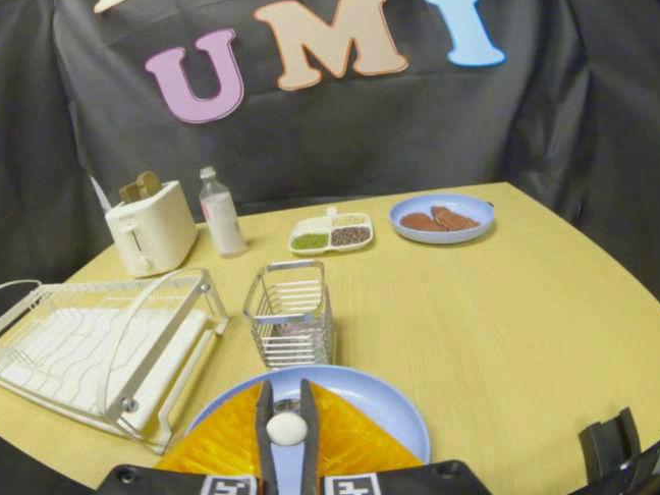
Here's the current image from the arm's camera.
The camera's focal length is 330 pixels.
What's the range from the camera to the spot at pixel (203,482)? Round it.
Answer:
6 centimetres.
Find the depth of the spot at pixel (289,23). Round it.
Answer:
71 centimetres.
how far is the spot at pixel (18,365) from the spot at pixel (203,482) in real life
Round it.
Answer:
59 centimetres.
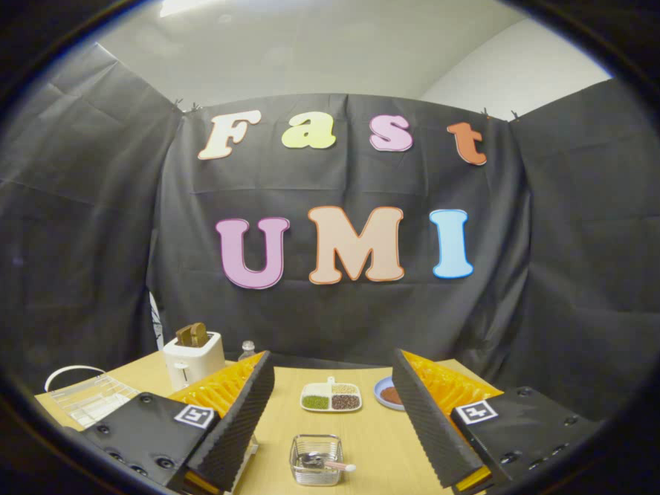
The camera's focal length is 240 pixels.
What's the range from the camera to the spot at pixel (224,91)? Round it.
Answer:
172 centimetres.
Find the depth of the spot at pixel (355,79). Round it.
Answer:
184 centimetres.
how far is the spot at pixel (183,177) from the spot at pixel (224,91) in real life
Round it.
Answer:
159 centimetres.
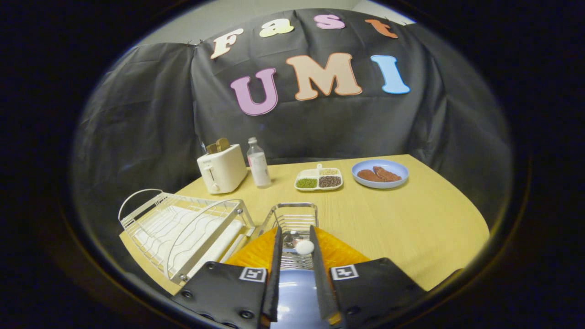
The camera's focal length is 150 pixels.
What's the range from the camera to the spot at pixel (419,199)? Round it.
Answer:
29 centimetres.
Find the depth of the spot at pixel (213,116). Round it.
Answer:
87 centimetres.
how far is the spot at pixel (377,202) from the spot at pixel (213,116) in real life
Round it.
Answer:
108 centimetres.
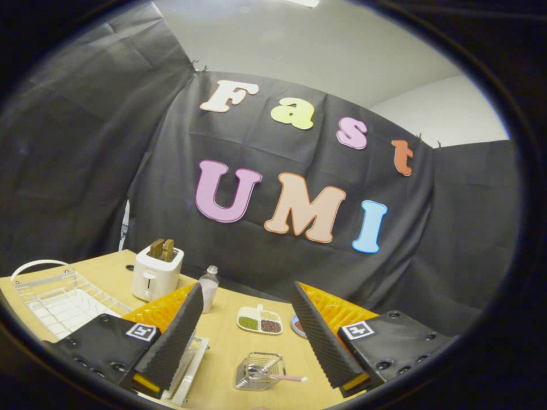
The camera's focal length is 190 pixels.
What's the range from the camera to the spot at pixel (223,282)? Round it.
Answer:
84 centimetres.
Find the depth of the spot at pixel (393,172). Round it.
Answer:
94 centimetres.
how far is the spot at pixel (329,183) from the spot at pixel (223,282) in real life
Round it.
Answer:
79 centimetres.
